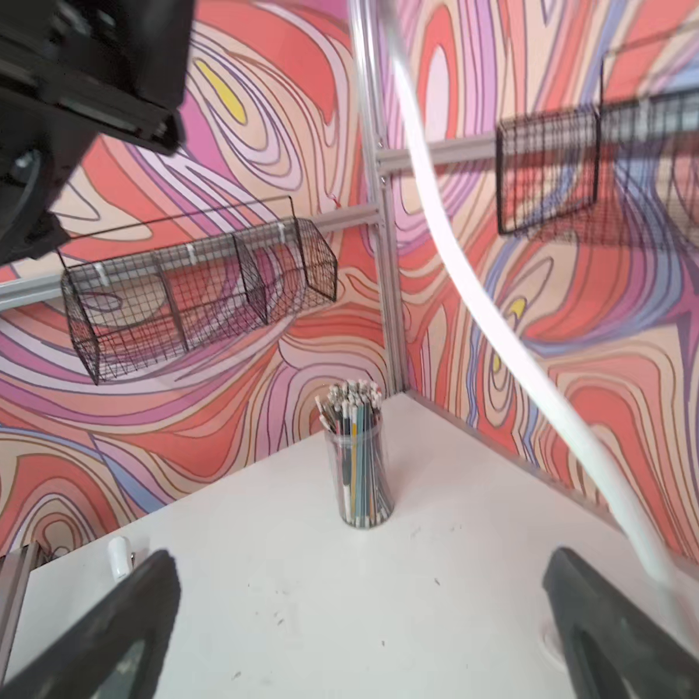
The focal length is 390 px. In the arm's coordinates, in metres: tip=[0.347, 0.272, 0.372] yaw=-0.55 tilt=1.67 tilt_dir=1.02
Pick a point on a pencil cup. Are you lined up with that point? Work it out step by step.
Pencil cup: at (356, 452)
Going straight down, the gripper lands: below the image
Error right in the image ≈ -0.028 m
Error up in the image ≈ 0.367 m
Image right, in the arm's axes = (cos(yaw), sin(yaw)) = (cos(-0.55), sin(-0.55)) = (0.853, -0.523)
Image up, in the arm's axes = (-sin(yaw), cos(yaw)) = (0.523, 0.853)
Move = error right × image right + error up × image up = -0.028 × (0.853, -0.523) + 0.367 × (0.523, 0.853) = (0.168, 0.328) m
Target = tip + move = (0.347, 0.272) + (0.168, 0.328) = (0.515, 0.600) m
Distance to move = √(0.168² + 0.328²) = 0.369 m
Lined up (within 0.02 m)? 0.369 ≥ 0.02, so no
